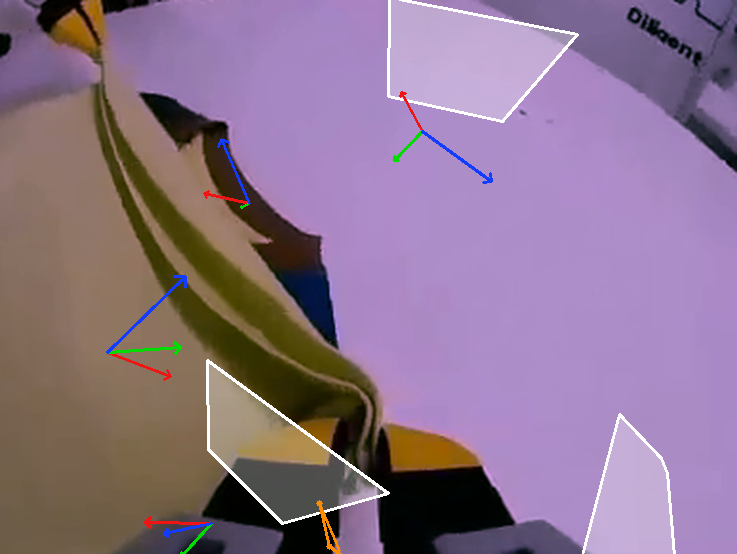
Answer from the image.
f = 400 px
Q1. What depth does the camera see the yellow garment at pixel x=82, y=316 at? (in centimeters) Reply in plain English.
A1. Approximately 12.5 cm.

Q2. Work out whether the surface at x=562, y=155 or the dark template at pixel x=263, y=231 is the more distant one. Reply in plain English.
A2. the surface at x=562, y=155

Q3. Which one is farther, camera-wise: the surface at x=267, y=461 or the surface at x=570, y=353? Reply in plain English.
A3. The surface at x=570, y=353 is farther.

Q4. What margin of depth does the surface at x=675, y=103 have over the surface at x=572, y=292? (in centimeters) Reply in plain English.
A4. 145.2 cm more distance.

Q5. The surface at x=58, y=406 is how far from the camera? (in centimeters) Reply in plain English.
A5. 10.3 cm from the camera.

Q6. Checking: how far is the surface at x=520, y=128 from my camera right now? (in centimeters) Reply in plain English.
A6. Around 35.2 cm.

